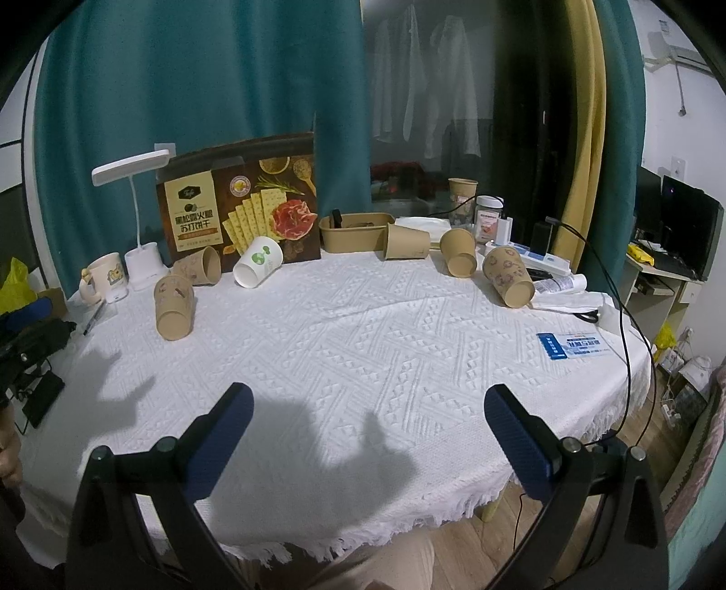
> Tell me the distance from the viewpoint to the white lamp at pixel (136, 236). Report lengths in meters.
0.517 m
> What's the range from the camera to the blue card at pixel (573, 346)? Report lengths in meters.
0.312 m
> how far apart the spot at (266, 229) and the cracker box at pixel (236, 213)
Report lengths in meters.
0.070 m
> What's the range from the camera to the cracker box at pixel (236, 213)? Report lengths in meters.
0.486 m
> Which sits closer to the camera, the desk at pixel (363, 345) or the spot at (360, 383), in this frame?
the spot at (360, 383)
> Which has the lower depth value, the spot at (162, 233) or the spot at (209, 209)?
the spot at (209, 209)
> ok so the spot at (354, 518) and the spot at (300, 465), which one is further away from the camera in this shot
the spot at (300, 465)
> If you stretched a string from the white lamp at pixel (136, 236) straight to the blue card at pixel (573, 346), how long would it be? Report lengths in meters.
0.934 m
